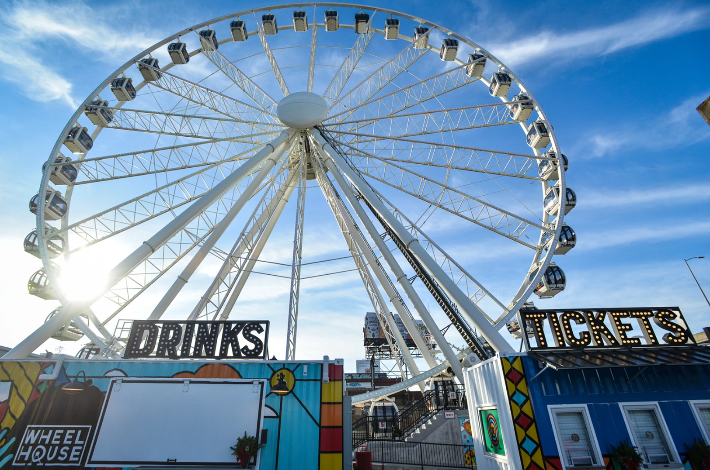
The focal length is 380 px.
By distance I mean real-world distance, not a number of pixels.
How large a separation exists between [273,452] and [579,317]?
31.6 ft

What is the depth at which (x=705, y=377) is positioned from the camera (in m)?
9.91

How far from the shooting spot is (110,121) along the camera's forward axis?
63.1 ft

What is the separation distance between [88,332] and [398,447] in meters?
14.2

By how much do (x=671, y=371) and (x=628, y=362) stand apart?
136 cm

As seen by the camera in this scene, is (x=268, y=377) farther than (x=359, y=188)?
No

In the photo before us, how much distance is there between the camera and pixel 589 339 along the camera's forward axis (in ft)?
36.7

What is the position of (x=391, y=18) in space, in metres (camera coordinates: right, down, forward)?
(2.09, -12.25, 21.67)

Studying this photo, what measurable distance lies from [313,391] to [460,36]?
19719 mm

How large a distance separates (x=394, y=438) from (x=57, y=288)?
53.0ft

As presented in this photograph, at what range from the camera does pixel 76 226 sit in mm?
16312

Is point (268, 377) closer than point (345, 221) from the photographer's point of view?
Yes

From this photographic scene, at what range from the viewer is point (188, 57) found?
840 inches

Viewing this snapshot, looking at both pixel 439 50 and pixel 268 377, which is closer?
pixel 268 377

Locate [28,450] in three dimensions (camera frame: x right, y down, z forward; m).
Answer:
(-8.40, 5.56, 9.85)

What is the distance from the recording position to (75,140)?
18078 millimetres

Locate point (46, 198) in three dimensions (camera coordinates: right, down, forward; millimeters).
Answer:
(-13527, -1584, 16828)

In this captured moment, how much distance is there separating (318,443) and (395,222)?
852 centimetres

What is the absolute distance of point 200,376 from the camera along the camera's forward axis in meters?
11.1

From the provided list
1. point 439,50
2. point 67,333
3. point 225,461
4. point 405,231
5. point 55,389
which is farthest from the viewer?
point 439,50

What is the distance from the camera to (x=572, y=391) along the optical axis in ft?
31.2

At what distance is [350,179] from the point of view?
1697 cm

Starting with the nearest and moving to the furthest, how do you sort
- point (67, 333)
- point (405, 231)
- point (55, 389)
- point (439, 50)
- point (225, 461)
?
point (225, 461) → point (55, 389) → point (405, 231) → point (67, 333) → point (439, 50)
